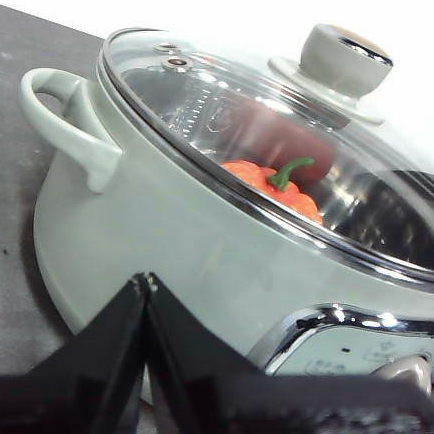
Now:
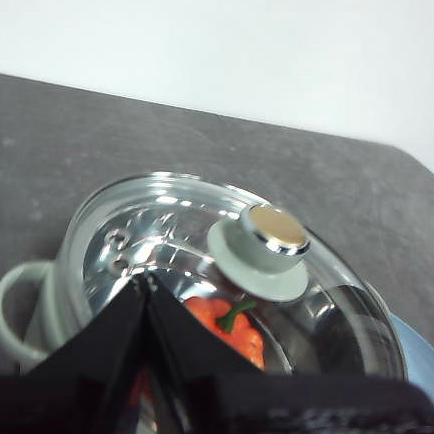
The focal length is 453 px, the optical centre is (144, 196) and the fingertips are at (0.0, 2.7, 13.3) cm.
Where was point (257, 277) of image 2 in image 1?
[334, 96]
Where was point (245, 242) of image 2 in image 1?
[329, 48]
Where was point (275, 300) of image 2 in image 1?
[355, 114]
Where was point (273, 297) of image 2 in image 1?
[353, 111]
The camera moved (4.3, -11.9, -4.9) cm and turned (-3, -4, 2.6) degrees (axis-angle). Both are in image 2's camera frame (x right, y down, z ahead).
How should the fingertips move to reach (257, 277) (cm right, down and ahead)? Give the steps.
Same point in image 1: (334, 96)
Lens distortion: small
Corrected for the turn = (334, 96) rotated by (3, 4, -2.6) degrees = (370, 57)
Parallax in y = 57 - 277 = -220 px
Pixels from centre = 57 - 196 = -139 px
Depth = (focal length * move down - pixels from centre * move ahead) / parallax = (453 * (-11.9) - (-139) * (-4.9)) / (-220) = (-5390.7 - 681.1) / (-220) = -6071.8 / (-220) = 27.6 cm
Right of the camera = (x - centre x) * depth / focal length = (257 - 144) * 27.6 / 453 = 6.9 cm
Down from the camera = (y - centre y) * depth / focal length = (277 - 196) * 27.6 / 453 = 4.9 cm
From the fingertips = (right, down, depth) - fingertips = (6.9, 4.9, 27.6) - (0.0, 2.7, 13.3) = (6.9, 2.2, 14.3) cm
Between the fingers? no
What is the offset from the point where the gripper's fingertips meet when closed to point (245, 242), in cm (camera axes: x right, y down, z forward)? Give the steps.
Same point in image 1: (329, 48)
Lens distortion: small
Corrected for the turn = (329, 48) rotated by (3, 4, -2.6) degrees = (363, 7)
Parallax in y = 7 - 242 = -235 px
Pixels from centre = 7 - 196 = -189 px
Depth = (focal length * move down - pixels from centre * move ahead) / parallax = (453 * (-11.9) - (-189) * (-4.9)) / (-235) = (-5390.7 - 926.1) / (-235) = -6316.8 / (-235) = 26.9 cm
Right of the camera = (x - centre x) * depth / focal length = (245 - 144) * 26.9 / 453 = 6.0 cm
Down from the camera = (y - centre y) * depth / focal length = (242 - 196) * 26.9 / 453 = 2.7 cm
From the fingertips = (right, down, depth) - fingertips = (6.0, 2.7, 26.9) - (0.0, 2.7, 13.3) = (6.0, 0.0, 13.6) cm
Between the fingers? no
